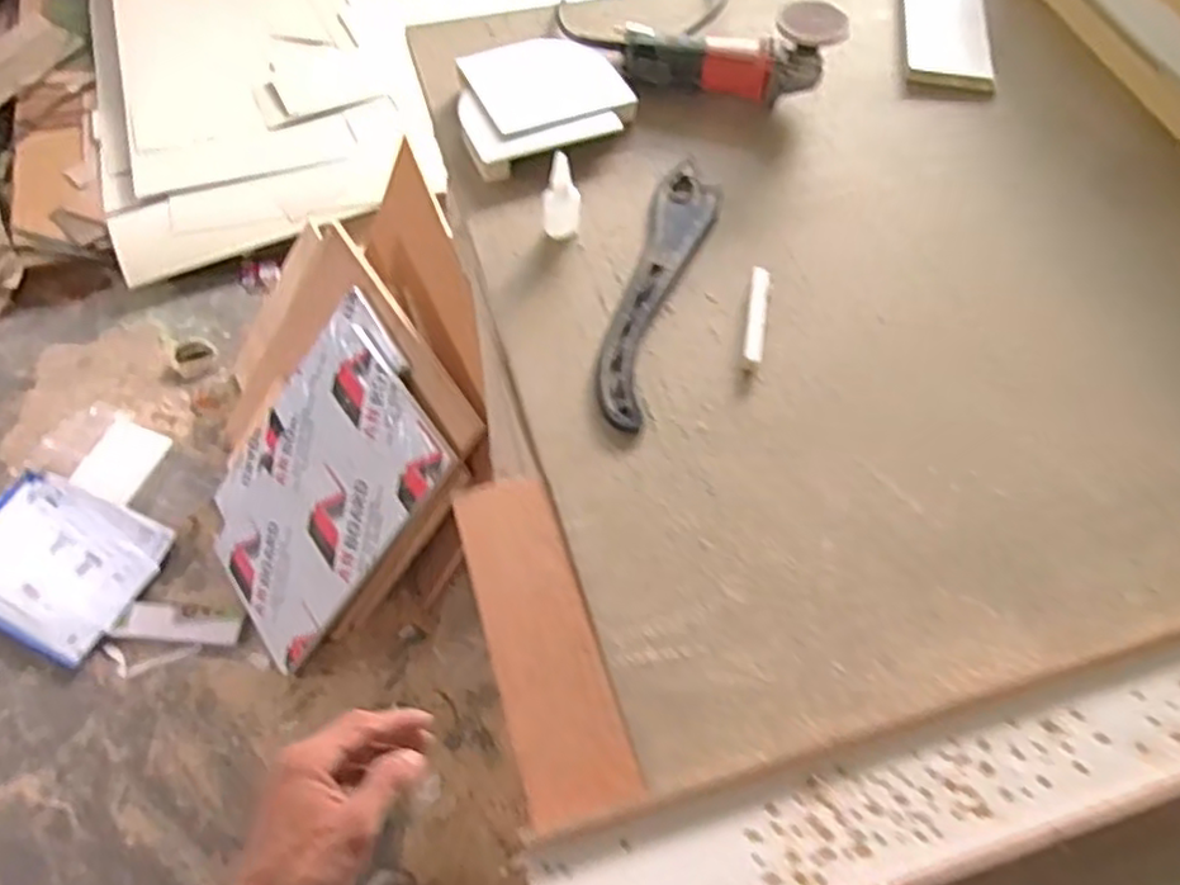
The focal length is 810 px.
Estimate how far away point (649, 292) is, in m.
0.87
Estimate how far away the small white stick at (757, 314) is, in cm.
84.7
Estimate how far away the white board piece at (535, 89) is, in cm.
102.4
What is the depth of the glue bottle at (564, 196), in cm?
88.4
